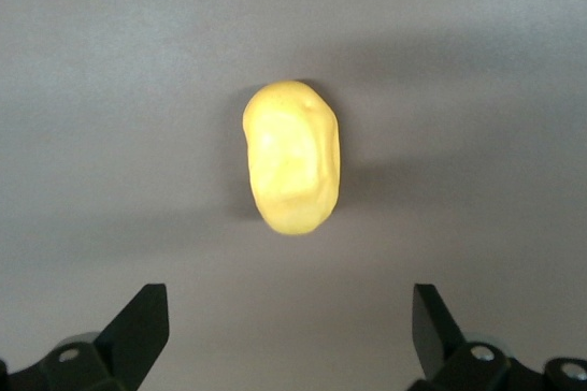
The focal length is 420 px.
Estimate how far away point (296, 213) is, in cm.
23.5
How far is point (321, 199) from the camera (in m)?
0.236
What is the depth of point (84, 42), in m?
0.263
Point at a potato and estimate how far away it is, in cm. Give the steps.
Pixel: (290, 157)
Edge pixels: (285, 80), (303, 233)
Apparent size = √((303 − 285)² + (233 − 80)²) = 154 px
Actual size ≈ 8.7 cm
Distance from the camera = focal length × actual size / apparent size = 420 × 8.7 / 154 = 23.7 cm
